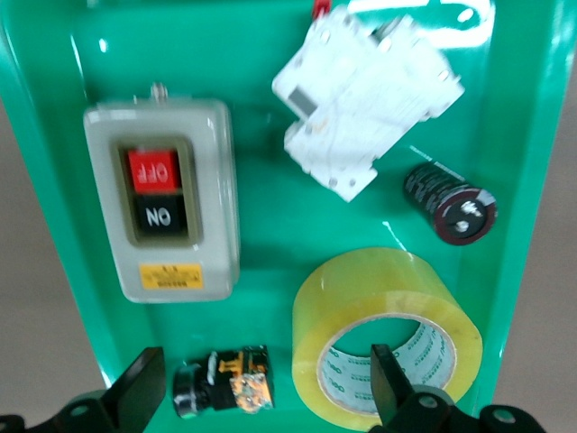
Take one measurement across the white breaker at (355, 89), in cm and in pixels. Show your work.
Physical size: about 7.5 cm
Edges: (288, 153), (415, 32)
Apparent size = sqrt((415 - 288)^2 + (153 - 32)^2) = 175 px
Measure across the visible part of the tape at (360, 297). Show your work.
Physical size: about 9.7 cm
Edges: (292, 362), (459, 307)
Apparent size = sqrt((459 - 292)^2 + (362 - 307)^2) = 176 px
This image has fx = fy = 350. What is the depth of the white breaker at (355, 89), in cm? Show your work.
Depth = focal length * physical size / apparent size = 350 * 7.5 / 175 = 15.0 cm
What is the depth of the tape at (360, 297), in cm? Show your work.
Depth = focal length * physical size / apparent size = 350 * 9.7 / 176 = 19.3 cm
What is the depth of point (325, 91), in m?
0.155
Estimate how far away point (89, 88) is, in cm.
18.5
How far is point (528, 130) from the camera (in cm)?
17.1
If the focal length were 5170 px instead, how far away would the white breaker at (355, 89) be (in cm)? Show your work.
Depth = focal length * physical size / apparent size = 5170 * 7.5 / 175 = 221.6 cm
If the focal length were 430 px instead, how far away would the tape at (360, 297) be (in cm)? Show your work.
Depth = focal length * physical size / apparent size = 430 * 9.7 / 176 = 23.7 cm
